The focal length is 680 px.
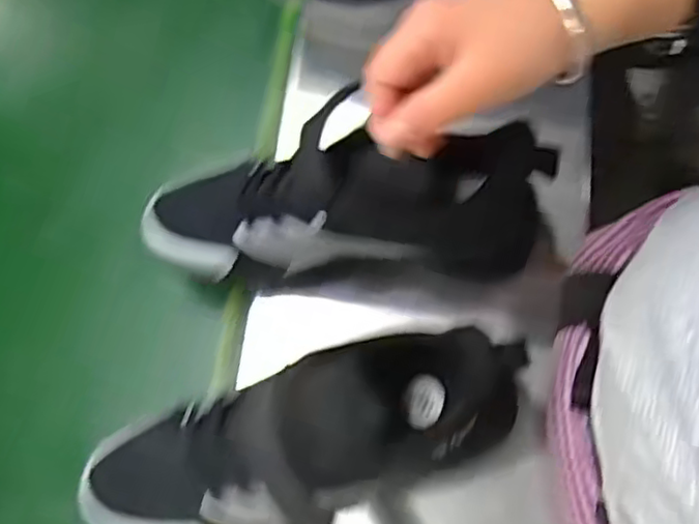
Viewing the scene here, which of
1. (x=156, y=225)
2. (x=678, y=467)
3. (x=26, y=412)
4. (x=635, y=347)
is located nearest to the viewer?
(x=678, y=467)

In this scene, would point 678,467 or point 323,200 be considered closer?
point 678,467

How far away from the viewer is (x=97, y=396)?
0.54m

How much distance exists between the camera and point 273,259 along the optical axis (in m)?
0.44

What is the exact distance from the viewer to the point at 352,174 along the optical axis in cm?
39.9

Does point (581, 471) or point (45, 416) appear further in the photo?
point (45, 416)

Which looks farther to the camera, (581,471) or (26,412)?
(26,412)

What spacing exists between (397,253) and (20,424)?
31.1cm

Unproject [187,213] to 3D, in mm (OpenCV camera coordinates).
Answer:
(-109, -33, 470)

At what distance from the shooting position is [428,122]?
0.32m

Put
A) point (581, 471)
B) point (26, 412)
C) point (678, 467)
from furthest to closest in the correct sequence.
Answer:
point (26, 412)
point (581, 471)
point (678, 467)

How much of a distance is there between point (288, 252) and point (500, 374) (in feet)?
0.50

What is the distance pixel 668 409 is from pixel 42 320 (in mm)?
463

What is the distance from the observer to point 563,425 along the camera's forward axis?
1.275ft

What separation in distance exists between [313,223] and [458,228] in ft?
0.30

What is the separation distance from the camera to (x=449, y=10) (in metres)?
0.30

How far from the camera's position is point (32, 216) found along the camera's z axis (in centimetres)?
54.4

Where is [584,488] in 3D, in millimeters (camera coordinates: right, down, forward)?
(129, 124, 366)

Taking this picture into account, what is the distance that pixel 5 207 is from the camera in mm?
536

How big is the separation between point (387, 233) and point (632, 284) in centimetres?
16.1

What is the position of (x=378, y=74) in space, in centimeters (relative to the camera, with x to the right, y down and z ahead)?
(1.4, -8.7, 31.6)

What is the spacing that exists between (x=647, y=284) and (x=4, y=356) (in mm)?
464

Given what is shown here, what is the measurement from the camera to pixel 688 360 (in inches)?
10.09
